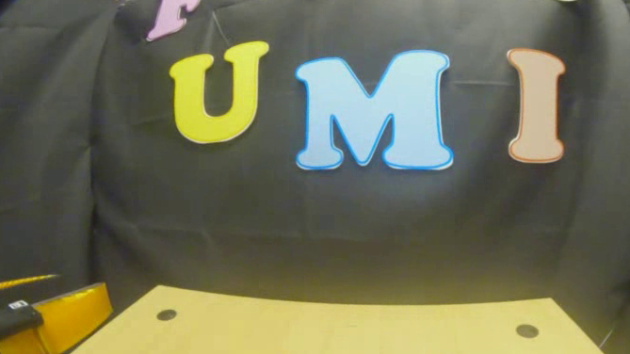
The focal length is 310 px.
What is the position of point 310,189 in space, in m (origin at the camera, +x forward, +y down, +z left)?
(0.720, 0.034, 0.011)

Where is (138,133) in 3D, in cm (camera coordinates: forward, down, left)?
(83.0, -17.9, 55.2)

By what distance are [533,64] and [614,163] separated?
341mm

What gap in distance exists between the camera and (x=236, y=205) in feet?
2.52

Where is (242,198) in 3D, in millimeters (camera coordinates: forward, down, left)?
(764, 56, 187)

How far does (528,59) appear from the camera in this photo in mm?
545

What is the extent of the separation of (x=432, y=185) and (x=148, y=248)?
866mm

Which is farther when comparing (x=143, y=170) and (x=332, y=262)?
(x=143, y=170)

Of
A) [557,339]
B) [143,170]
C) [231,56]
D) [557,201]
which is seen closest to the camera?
[557,339]

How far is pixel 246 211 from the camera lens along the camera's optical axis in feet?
2.51

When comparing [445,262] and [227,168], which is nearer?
[445,262]

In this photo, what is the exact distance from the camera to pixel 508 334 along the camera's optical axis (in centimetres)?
44.5

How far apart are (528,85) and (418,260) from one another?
0.56 metres

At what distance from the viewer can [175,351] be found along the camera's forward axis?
0.47 m

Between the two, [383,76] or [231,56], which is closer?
[383,76]

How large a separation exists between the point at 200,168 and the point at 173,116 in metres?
0.20

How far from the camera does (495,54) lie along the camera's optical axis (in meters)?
0.57

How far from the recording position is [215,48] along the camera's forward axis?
761mm

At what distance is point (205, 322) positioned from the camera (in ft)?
1.95

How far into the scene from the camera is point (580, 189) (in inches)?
20.80

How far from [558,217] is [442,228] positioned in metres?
0.31

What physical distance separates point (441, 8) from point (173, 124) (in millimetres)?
777

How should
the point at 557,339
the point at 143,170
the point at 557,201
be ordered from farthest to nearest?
the point at 143,170 > the point at 557,201 > the point at 557,339
